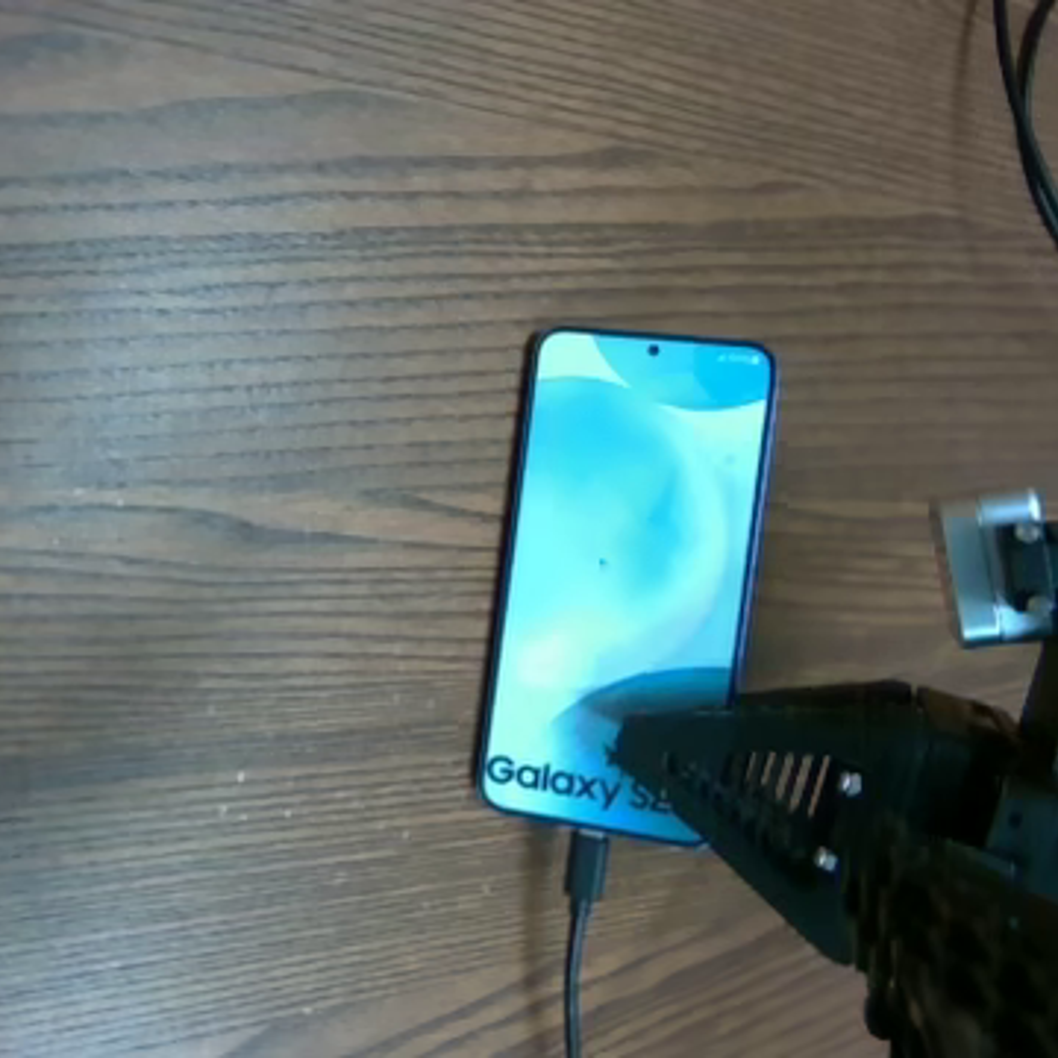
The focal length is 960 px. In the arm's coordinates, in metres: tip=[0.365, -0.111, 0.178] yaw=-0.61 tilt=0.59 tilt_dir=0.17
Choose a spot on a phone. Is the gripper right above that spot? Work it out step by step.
Phone: at (627, 589)
Spot straight below the gripper: (116, 620)
Gap right in the picture ≈ 0.159 m
Gap up in the picture ≈ 0.003 m
Picture right, in the arm's axes = (cos(yaw), sin(yaw)) = (cos(-0.61), sin(-0.61)) = (0.820, -0.573)
Picture up, in the arm's axes = (-sin(yaw), cos(yaw)) = (0.573, 0.820)
Move = gap right × picture right + gap up × picture up = 0.159 × (0.820, -0.573) + 0.003 × (0.573, 0.820) = (0.132, -0.089) m
Target = tip + move = (0.365, -0.111) + (0.132, -0.089) = (0.497, -0.200) m
Distance to move = √(0.132² + (-0.089)²) = 0.159 m
Lined up (within 0.02 m)? 0.159 ≥ 0.02, so no
